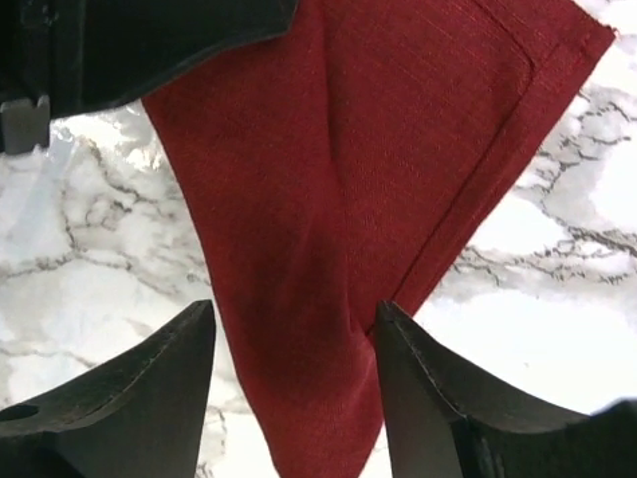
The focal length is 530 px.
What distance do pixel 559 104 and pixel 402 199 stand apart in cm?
6.3

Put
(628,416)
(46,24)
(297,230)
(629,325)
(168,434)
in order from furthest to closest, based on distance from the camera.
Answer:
(629,325)
(297,230)
(168,434)
(46,24)
(628,416)

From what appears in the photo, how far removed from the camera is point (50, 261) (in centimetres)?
19.8

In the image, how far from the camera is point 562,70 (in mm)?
178

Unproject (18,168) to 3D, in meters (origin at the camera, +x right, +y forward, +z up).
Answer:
(-0.106, 0.184, 0.025)

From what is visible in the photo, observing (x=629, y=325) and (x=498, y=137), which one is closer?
(x=498, y=137)

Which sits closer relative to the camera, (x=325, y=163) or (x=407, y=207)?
(x=325, y=163)

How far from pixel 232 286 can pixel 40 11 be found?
112mm

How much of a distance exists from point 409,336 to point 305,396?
0.08 m

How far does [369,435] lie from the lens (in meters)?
0.19

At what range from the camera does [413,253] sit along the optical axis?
0.20 meters

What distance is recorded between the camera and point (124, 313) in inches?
8.19

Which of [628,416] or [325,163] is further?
[325,163]

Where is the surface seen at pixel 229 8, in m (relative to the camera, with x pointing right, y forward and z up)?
(-0.021, 0.122, 0.053)

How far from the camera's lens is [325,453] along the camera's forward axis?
18.2cm

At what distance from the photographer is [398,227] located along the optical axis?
198mm

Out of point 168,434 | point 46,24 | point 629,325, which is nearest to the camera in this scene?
point 46,24

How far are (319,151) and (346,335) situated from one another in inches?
2.52

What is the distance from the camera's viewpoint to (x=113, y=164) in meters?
0.18

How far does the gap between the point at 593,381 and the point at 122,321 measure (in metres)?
0.21

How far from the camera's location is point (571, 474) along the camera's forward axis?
0.04 m

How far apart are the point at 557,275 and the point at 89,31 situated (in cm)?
18.9

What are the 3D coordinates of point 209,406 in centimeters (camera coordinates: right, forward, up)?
(-4.7, 22.8, -7.3)
